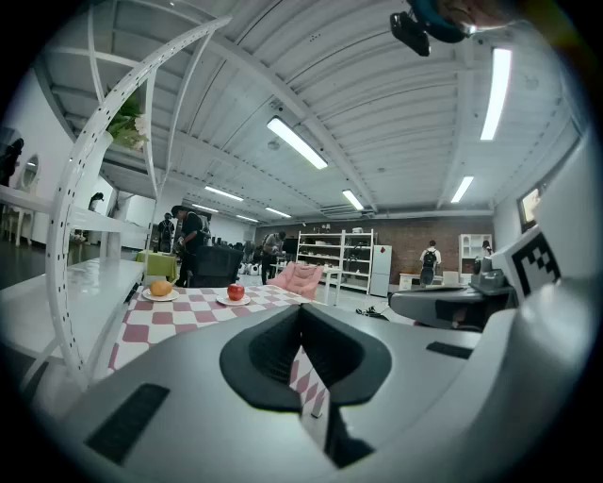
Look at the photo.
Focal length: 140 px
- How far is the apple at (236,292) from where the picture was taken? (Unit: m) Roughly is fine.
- About 0.57 m from the camera.
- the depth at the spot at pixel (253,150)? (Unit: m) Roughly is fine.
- The camera is 2.42 m from the spot at pixel (253,150).
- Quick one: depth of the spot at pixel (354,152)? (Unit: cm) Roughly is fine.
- 220 cm, roughly.
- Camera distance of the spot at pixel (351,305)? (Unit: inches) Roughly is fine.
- Roughly 112 in from the viewpoint.
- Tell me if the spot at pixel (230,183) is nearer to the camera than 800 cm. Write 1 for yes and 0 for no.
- 1
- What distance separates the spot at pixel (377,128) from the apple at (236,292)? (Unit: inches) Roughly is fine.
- Straight line: 98 in.
